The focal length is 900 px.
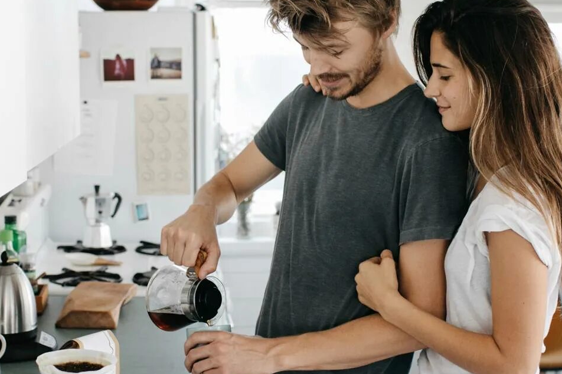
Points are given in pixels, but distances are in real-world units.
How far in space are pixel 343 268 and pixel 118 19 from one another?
9.41 ft

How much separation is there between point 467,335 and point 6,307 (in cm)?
122

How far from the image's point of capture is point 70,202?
4.25m

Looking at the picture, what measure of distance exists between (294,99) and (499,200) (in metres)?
0.60

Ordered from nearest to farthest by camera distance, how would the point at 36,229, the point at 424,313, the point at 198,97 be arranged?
the point at 424,313 < the point at 36,229 < the point at 198,97

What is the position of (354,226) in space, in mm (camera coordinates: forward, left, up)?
(1700, -138, -74)

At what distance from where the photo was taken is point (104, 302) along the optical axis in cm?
269

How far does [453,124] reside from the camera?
1568 mm

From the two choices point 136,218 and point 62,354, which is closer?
point 62,354

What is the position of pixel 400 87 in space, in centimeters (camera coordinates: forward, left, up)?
(169, -22, 19)

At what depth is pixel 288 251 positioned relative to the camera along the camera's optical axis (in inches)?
71.9

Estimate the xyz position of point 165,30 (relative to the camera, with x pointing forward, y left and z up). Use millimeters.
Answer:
(4298, 552, 746)

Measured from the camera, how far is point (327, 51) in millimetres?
1620

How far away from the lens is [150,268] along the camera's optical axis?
353 centimetres

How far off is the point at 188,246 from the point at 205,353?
25 centimetres

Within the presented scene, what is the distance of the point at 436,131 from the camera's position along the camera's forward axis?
160 centimetres

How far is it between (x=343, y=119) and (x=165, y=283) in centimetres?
49

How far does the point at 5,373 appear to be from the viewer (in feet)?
7.07

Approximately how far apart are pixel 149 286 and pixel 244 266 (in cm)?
308

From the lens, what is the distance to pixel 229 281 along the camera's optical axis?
488 centimetres

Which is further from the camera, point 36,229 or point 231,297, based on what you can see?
point 231,297

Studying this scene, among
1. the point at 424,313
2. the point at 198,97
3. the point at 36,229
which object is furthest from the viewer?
the point at 198,97
